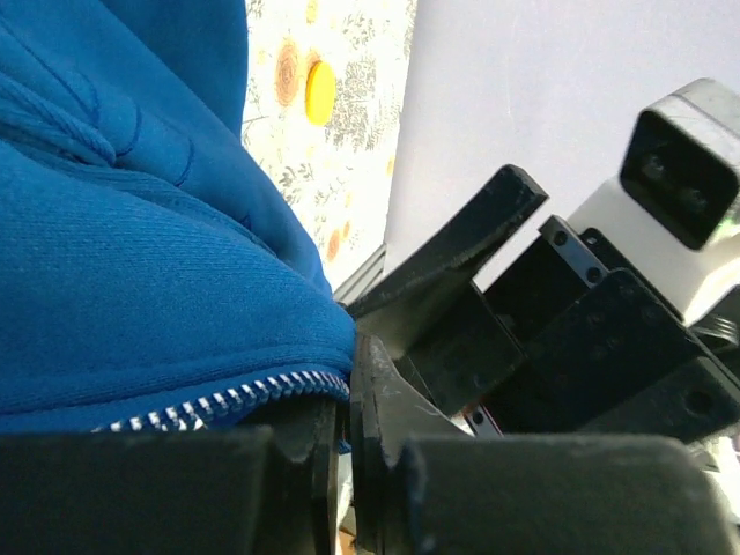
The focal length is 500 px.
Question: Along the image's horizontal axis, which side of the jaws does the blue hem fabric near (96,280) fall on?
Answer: Left.

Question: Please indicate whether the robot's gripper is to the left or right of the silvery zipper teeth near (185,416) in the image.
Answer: Right.

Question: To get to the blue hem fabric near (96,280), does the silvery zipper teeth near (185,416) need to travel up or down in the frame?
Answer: Up.

